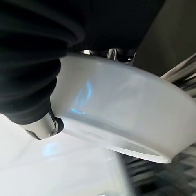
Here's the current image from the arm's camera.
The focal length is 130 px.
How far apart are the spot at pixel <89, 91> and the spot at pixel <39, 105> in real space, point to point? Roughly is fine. ~31mm
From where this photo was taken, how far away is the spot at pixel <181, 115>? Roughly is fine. ~92mm
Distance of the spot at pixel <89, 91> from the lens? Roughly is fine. ~80mm
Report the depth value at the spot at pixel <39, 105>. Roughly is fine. ~61mm
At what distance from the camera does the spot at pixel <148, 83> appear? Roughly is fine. ~81mm
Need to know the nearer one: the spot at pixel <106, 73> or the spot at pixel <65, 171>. The spot at pixel <106, 73>
